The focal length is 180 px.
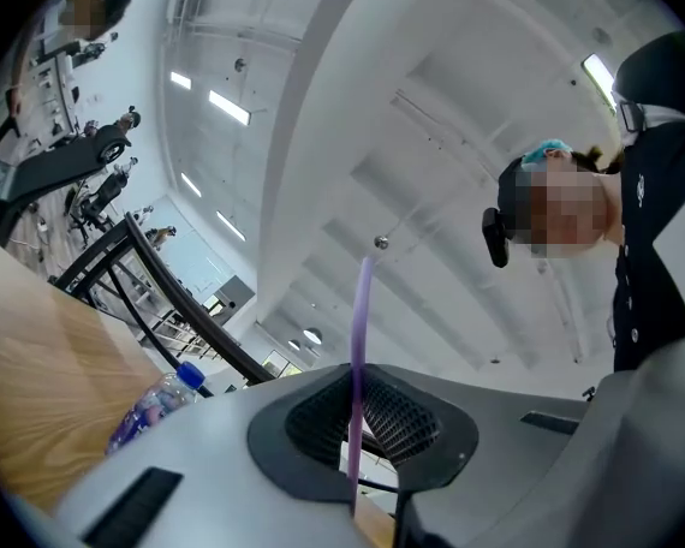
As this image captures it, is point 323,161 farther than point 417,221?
No

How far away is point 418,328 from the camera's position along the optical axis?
4.317 m

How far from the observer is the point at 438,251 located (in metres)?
2.795

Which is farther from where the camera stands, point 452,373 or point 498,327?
point 452,373

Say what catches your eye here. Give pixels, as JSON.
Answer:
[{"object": "straw", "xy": [362, 325]}, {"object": "bottle", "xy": [150, 401]}]

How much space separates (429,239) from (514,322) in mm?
2435

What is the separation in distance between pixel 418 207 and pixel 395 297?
223.8cm

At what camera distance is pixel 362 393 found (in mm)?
95

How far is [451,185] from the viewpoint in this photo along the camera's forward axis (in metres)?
2.026

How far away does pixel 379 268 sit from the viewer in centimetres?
379.4

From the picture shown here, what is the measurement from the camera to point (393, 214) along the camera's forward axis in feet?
9.160

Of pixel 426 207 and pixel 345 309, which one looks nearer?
pixel 426 207

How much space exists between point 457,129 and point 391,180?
1145 mm

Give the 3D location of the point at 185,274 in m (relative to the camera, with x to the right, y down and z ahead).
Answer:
(-4.351, -0.013, 4.200)

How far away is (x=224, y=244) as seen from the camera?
5.245 m

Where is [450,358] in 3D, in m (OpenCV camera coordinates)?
(3.043, 2.417, 4.363)

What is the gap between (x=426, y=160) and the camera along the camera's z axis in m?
1.997

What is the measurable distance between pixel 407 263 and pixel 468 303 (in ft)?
4.697
